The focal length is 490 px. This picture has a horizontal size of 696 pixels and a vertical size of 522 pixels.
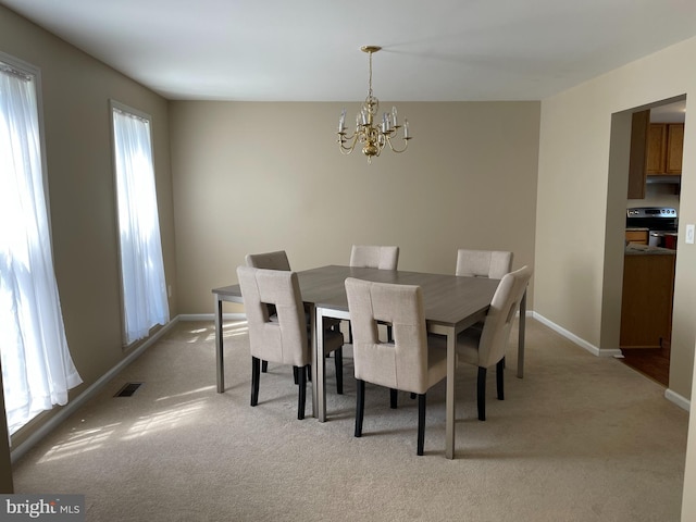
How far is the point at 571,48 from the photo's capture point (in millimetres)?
3451

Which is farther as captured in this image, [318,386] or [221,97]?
[221,97]

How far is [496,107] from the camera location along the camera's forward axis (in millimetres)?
5477

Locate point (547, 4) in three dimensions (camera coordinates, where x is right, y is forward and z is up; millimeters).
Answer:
(1054, 2613, 1353)

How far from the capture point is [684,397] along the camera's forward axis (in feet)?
10.7

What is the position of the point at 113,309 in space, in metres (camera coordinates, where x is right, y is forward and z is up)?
(-1.87, 3.95, -0.39)

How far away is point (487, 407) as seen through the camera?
10.9 ft

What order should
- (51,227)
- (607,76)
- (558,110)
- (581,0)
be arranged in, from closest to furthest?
(581,0) < (51,227) < (607,76) < (558,110)

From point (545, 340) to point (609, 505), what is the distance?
8.72ft

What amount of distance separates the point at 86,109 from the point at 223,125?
6.49 ft

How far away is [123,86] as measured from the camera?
13.8 ft

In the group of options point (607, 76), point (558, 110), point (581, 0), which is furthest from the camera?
point (558, 110)

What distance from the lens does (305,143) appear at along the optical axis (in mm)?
5484

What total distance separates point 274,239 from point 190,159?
1.27 meters

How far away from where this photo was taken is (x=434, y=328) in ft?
8.63

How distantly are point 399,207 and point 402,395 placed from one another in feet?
8.52

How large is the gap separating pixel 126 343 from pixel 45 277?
4.68 feet

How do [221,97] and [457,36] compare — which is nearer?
[457,36]

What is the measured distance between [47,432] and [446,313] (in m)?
2.46

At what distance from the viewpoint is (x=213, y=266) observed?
5.60 m

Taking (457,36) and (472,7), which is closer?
(472,7)

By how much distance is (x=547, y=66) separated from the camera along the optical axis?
13.0 ft

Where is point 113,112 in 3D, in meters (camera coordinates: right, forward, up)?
(-1.89, 3.99, 1.20)
